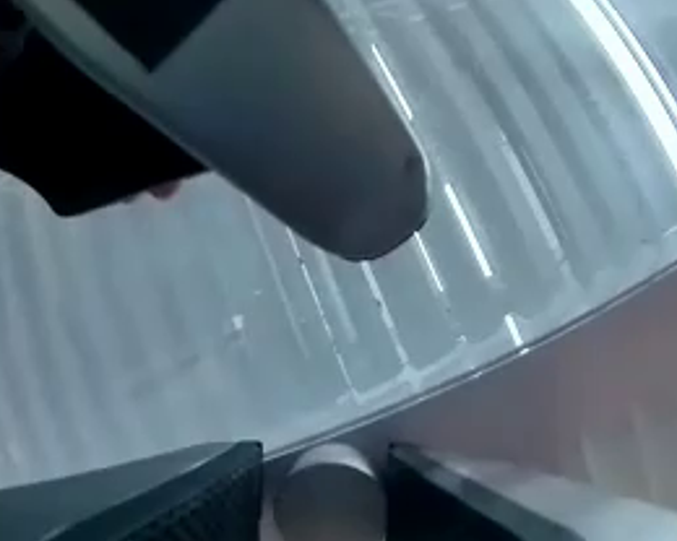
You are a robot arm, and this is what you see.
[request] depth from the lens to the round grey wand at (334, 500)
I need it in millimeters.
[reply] 94 mm.
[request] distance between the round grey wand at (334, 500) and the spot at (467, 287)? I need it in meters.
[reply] 0.089 m.
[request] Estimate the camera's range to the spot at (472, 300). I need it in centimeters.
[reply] 14.5 cm.
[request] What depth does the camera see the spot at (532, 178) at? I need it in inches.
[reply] 5.8 in.
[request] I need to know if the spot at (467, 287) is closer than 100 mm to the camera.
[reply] No.
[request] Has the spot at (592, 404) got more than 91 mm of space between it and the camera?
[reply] Yes.
